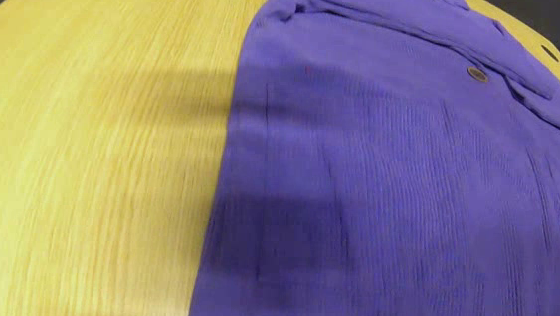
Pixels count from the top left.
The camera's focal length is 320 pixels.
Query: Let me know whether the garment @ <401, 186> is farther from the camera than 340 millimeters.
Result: nope
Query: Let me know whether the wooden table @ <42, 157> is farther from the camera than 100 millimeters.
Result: yep
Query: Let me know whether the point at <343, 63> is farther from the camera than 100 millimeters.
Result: yep
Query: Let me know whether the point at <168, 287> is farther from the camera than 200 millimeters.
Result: nope
